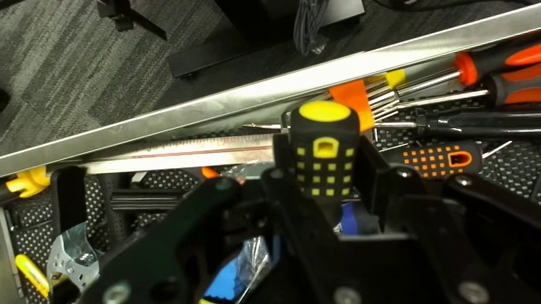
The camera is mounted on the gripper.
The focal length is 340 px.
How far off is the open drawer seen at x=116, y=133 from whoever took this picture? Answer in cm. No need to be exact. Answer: Close to 34 cm.
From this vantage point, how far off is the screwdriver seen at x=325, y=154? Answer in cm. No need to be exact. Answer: The screwdriver seen at x=325, y=154 sits about 15 cm away.
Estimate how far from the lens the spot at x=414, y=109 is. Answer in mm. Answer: About 305 mm from the camera.
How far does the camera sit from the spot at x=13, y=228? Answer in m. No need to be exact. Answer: Maybe 0.41 m.
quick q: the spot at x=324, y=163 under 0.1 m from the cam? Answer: no
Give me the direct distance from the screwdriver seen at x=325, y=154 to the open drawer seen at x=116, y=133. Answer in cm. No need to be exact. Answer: roughly 26 cm
